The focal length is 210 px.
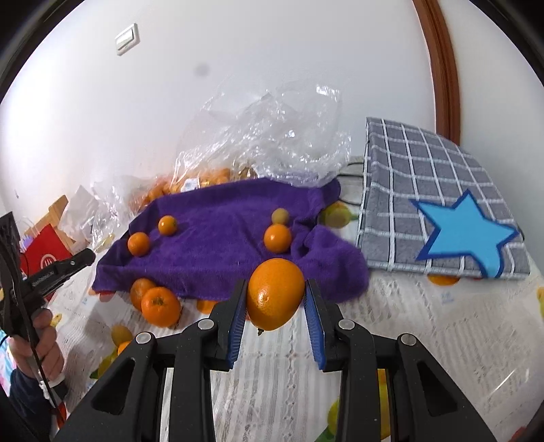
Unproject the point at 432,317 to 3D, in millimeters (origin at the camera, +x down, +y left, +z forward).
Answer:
(74, -137, 134)

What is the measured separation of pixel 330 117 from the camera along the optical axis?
273mm

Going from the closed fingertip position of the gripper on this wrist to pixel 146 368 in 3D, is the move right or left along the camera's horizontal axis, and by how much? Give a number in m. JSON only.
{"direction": "left", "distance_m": 0.043}

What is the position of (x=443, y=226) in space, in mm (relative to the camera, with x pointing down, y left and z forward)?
(-6, -194, 186)

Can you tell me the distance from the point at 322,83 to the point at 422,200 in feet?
1.15

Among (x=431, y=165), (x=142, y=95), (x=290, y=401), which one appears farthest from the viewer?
(x=142, y=95)

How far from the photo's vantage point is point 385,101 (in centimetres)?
38.8

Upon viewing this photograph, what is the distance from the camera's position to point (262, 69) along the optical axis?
1.246 ft

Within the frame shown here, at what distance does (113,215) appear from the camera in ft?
1.28

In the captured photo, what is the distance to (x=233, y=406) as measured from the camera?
4.54 inches

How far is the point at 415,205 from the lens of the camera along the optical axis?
228 millimetres

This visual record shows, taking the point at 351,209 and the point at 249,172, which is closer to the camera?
the point at 351,209

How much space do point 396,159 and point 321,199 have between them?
0.15 m

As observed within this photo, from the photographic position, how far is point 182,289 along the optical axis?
0.21 metres

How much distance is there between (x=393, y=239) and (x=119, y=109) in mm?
757

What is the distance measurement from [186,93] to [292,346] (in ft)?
1.89

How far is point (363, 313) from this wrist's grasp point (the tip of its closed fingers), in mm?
88

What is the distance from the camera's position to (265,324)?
0.10m

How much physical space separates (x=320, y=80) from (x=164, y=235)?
0.47 metres

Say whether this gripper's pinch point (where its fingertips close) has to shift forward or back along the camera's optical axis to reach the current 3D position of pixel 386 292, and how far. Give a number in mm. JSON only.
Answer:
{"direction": "forward", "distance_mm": 39}

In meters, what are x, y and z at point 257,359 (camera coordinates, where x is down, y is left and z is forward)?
(0.104, 0.015, 0.148)

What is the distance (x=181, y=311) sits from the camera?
203 millimetres

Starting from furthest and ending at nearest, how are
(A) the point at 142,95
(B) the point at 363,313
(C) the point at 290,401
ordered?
1. (A) the point at 142,95
2. (B) the point at 363,313
3. (C) the point at 290,401

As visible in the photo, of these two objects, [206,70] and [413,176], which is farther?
[206,70]

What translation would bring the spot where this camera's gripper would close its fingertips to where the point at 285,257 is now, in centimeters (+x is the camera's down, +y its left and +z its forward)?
(-0.9, -1.0, 9.9)

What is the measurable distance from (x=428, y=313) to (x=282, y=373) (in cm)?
13.4

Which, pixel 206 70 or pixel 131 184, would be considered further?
pixel 131 184
